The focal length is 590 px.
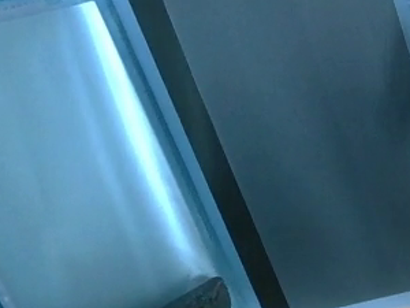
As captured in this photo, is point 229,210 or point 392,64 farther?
point 229,210

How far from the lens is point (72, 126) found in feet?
0.450

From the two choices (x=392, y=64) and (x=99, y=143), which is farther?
(x=99, y=143)

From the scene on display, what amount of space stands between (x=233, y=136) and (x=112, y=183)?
2.8cm

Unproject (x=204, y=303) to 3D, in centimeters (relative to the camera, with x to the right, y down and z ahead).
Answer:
(0.0, 3.2, 13.0)

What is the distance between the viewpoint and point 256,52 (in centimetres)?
12.8

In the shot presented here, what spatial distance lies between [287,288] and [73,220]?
49 millimetres

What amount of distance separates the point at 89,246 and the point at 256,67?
5.3cm

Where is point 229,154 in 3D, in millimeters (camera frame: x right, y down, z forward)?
(6, 0, 137)

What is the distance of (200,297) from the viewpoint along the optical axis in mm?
130

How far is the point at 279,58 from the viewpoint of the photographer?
126 millimetres

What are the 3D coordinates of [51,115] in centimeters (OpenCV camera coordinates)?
(-3.0, -0.8, 13.6)

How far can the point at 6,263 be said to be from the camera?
133 mm

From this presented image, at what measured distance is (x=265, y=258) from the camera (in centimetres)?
14.0

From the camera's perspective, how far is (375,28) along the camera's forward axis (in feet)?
0.375

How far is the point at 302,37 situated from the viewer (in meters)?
0.122

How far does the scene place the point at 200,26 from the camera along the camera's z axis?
0.132 m

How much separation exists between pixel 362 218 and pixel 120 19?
6.8 centimetres

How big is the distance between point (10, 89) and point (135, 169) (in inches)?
1.13

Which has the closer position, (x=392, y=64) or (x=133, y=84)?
(x=392, y=64)

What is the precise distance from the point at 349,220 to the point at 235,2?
0.052 m
